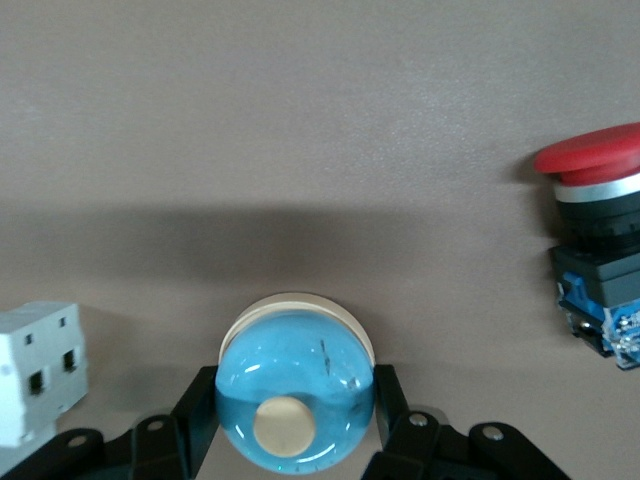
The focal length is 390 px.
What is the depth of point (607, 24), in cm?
13.8
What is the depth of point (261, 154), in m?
0.151
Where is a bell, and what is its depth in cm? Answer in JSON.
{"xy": [295, 390], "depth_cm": 12.2}
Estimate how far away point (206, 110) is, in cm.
14.9
